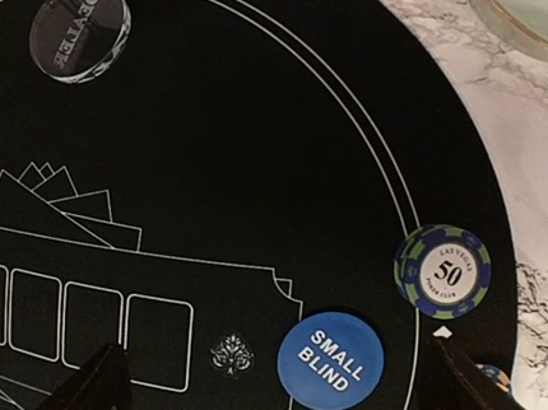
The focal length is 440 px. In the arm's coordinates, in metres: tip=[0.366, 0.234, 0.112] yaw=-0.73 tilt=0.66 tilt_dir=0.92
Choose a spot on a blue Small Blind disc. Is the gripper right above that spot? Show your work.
Blue Small Blind disc: pixel (331, 360)
Spot straight below the gripper: (287, 306)
Error right in the image ≈ 0.020 m
Error up in the image ≈ -0.027 m
Image right, in the arm's axes = (cos(yaw), sin(yaw)) = (cos(-0.73), sin(-0.73)) = (0.745, -0.667)
Image up, in the arm's axes = (-sin(yaw), cos(yaw)) = (0.667, 0.745)
Move = error right × image right + error up × image up = 0.020 × (0.745, -0.667) + (-0.027) × (0.667, 0.745) = (-0.003, -0.033) m
Goal = tip + move = (0.366, 0.234) + (-0.003, -0.033) = (0.363, 0.201) m
Length of the move = √((-0.003)² + (-0.033)²) = 0.033 m
Lined up (within 0.02 m)? 0.033 ≥ 0.02, so no
